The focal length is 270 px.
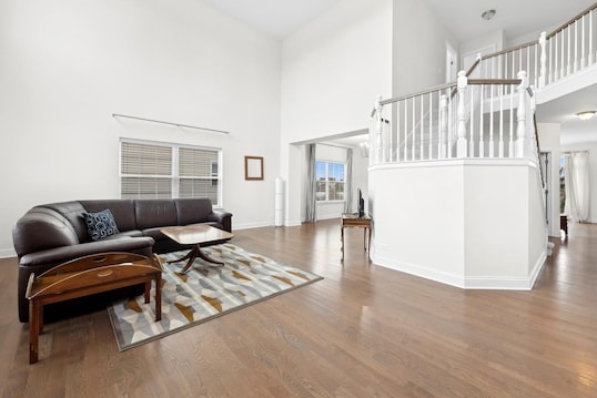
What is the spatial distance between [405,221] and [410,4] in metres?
4.84

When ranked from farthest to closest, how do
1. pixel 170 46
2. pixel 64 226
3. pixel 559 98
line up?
pixel 170 46 → pixel 559 98 → pixel 64 226

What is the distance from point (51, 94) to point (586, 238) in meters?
10.9

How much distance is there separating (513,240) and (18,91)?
23.8 ft

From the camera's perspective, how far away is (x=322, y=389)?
1517 millimetres

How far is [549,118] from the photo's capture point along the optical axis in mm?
5115

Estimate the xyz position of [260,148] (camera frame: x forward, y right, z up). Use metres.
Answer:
(7.19, -0.98, 1.39)

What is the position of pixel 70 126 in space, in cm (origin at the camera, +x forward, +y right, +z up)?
(486, -387, 126)

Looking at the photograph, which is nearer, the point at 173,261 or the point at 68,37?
the point at 173,261

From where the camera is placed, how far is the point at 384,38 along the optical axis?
497cm

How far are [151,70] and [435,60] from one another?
258 inches

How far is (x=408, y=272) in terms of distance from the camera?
3395 mm

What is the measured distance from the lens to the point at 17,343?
2.09m

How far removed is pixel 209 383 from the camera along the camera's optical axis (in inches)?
63.7

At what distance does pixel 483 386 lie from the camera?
1.47m

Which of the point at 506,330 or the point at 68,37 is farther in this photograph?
the point at 68,37

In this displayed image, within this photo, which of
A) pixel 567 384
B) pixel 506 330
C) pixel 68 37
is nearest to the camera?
pixel 567 384

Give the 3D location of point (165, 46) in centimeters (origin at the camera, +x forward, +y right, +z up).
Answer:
(571, -275, 324)

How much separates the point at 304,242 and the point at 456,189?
3153 mm

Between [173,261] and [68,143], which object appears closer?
[173,261]

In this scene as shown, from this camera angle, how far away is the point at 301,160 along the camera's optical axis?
25.5ft

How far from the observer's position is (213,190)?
657 cm

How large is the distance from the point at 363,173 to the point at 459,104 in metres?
7.19
